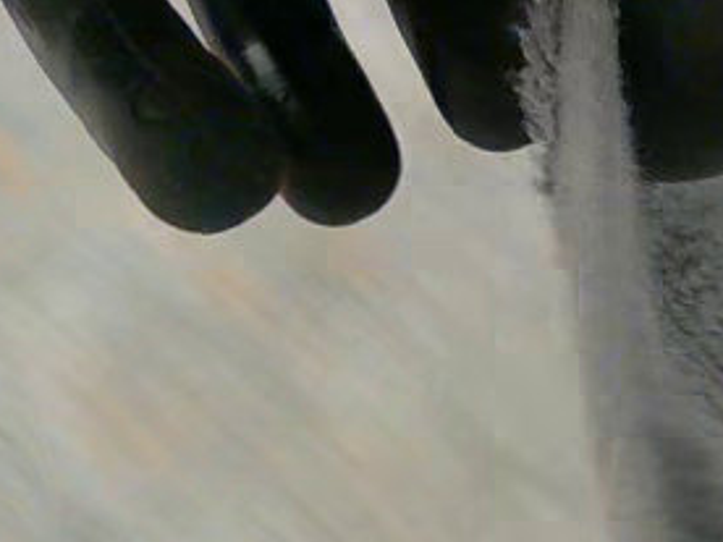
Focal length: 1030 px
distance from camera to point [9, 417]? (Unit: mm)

about 569 mm

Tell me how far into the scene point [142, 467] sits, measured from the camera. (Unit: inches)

about 22.1 in

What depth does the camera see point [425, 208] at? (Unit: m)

about 0.558 m

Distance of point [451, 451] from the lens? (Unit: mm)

about 545 mm

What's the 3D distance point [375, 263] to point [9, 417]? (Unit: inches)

about 8.2 in

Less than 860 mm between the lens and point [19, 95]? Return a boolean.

true

